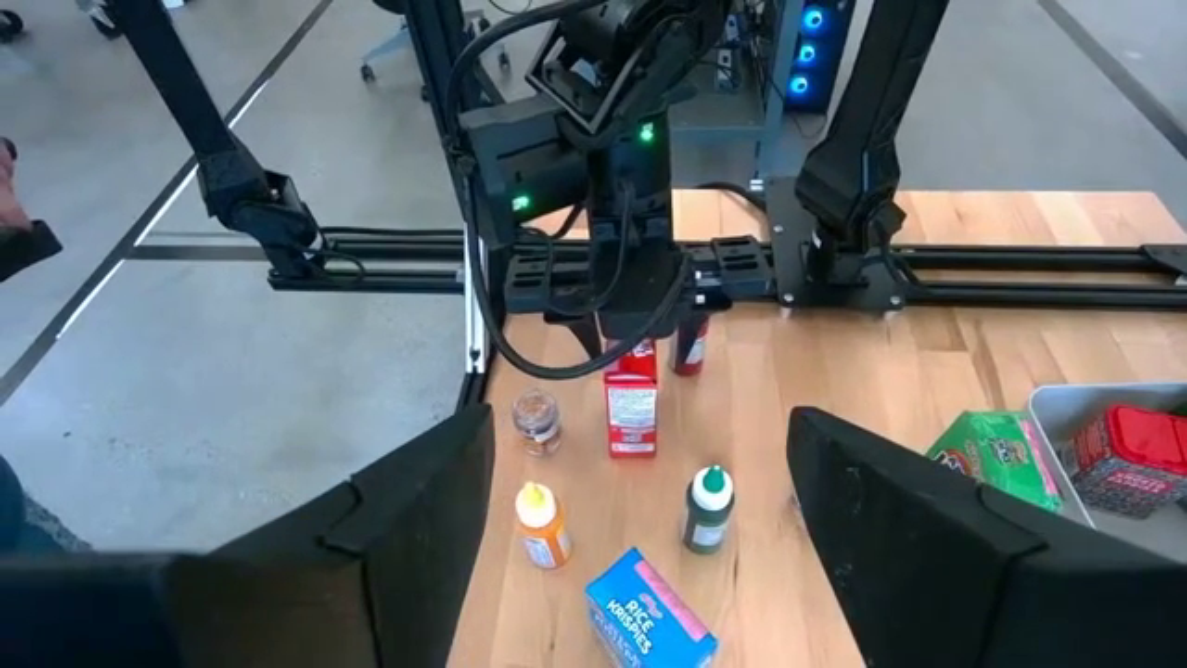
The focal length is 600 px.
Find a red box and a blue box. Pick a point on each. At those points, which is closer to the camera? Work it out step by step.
Red box: pixel (633, 373), depth ≈ 45.3 cm
Blue box: pixel (653, 633), depth ≈ 33.7 cm
Depths: 33.7 < 45.3
Closer: blue box
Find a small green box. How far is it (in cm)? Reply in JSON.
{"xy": [983, 448], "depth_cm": 39.7}
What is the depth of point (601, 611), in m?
0.353
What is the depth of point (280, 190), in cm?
64.7
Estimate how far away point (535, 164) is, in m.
0.331
